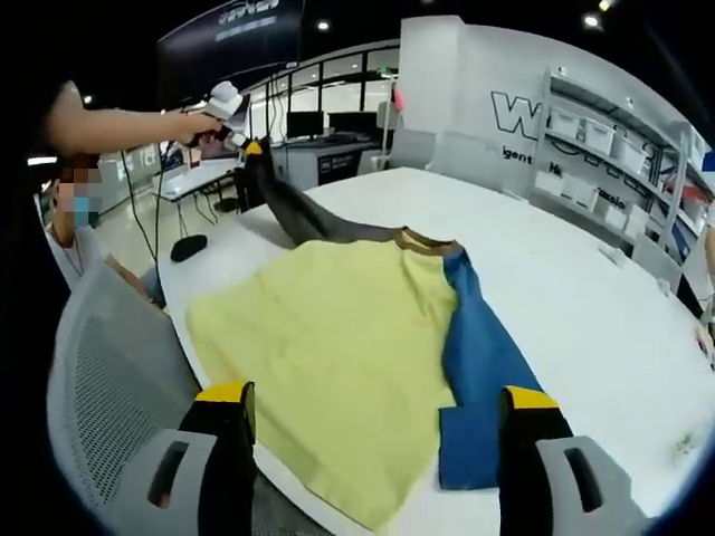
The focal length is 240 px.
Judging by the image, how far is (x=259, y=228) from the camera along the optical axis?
51.1 cm

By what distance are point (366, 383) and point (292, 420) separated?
0.09 m

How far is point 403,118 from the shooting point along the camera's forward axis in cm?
224.0

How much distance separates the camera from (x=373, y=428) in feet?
0.61

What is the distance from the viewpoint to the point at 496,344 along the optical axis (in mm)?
265

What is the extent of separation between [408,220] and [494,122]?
2406 mm

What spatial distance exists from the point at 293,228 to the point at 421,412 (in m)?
0.39

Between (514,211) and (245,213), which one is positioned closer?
(245,213)

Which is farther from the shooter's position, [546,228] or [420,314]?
[546,228]

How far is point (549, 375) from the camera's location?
0.731 ft

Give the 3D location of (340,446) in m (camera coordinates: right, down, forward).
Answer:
(-0.027, 0.148, 0.170)

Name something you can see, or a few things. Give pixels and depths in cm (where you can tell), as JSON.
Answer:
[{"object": "brown collar", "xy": [419, 239], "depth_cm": 44.7}, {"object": "dark grey sleeve", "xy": [302, 211], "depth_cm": 45.2}, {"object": "grey mesh chair", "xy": [99, 380]}, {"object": "white table", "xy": [581, 302]}, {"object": "blue sleeve", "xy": [475, 369], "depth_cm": 22.9}]

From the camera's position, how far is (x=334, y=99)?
3.33 metres

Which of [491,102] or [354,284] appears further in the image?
[491,102]

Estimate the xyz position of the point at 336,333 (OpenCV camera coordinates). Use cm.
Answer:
(-4.0, 6.5, 27.7)

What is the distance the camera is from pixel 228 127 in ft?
1.07

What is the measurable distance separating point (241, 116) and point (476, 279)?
762 mm

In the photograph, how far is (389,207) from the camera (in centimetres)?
63.5
